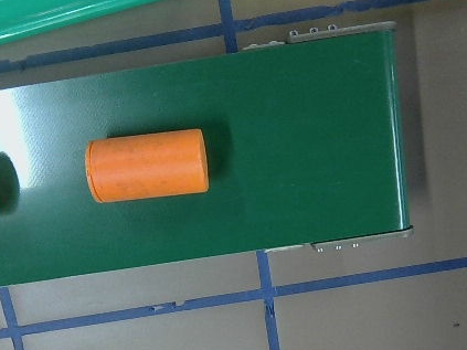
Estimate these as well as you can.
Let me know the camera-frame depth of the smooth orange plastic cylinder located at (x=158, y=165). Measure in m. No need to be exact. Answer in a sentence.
The range from the camera to the smooth orange plastic cylinder located at (x=158, y=165) is 0.36 m.
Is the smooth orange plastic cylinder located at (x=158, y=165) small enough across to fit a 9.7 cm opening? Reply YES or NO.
YES
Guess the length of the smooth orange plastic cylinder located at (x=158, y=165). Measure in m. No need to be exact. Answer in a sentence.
The length of the smooth orange plastic cylinder located at (x=158, y=165) is about 0.08 m.
